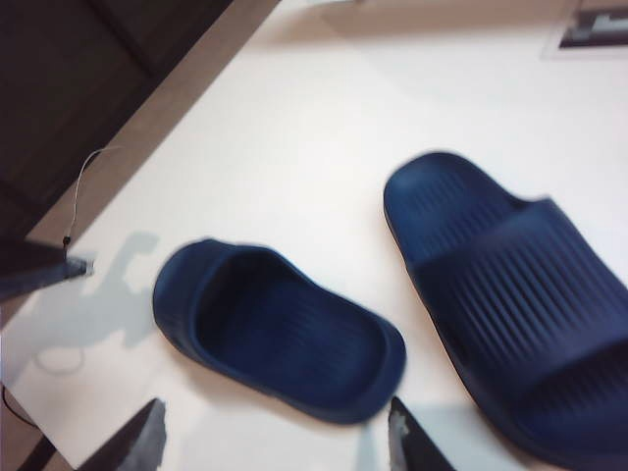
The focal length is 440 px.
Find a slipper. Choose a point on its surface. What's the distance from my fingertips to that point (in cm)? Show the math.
Where the fingertips would meet: pixel (277, 407), depth ≈ 9.6 cm
Slipper: pixel (234, 306), depth ≈ 40.7 cm
Ahead = object depth - fingertip depth = 40.7 - 9.6 = 31.1 cm
Right of the fingertips ≈ -6.9 cm
Down from the fingertips ≈ 2.9 cm
Straight-line distance = √(ahead² + right² + down²) = √(31.1² + (-6.9)² + 2.9²) = 32.0 cm
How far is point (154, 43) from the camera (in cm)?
267.2
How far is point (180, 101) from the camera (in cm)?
241.6
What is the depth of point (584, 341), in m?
0.24
